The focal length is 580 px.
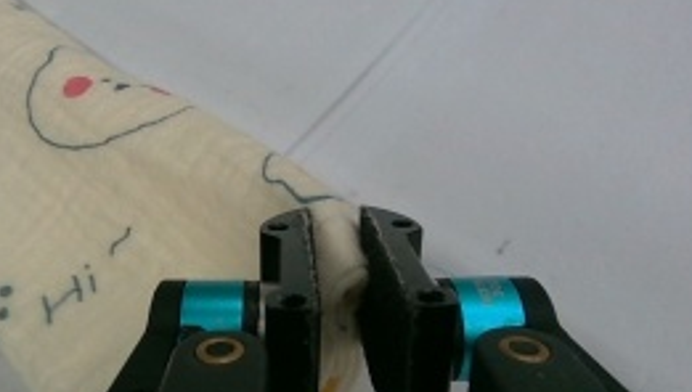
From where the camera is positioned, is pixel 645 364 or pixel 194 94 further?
pixel 194 94

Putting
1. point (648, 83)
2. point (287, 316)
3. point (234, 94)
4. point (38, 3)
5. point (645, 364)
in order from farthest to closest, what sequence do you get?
1. point (38, 3)
2. point (234, 94)
3. point (648, 83)
4. point (645, 364)
5. point (287, 316)

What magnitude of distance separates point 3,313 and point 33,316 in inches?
0.40

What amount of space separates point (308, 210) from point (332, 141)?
53mm

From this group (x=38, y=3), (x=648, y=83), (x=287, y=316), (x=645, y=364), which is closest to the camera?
(x=287, y=316)

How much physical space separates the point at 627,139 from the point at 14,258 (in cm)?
14.6

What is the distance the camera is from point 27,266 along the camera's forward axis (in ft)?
0.411

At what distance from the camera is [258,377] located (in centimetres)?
6.1

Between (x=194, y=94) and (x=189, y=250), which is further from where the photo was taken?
(x=194, y=94)

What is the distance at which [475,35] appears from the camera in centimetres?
16.6

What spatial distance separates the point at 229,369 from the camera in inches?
2.44

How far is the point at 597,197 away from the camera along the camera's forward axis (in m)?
0.136

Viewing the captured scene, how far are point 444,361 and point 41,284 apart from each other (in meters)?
0.094

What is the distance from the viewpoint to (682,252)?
12.7 centimetres

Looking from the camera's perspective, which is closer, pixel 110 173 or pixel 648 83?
pixel 110 173

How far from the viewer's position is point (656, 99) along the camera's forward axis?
14.6 cm

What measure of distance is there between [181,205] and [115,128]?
31 millimetres

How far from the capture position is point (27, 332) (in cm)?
11.9

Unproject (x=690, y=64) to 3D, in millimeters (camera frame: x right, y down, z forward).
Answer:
(81, -31, 150)

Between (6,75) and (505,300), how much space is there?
0.506 ft

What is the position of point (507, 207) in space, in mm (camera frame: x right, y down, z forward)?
(37, 3, 138)

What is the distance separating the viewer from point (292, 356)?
0.072 metres

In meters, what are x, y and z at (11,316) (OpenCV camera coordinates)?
(-0.076, 0.027, 0.121)
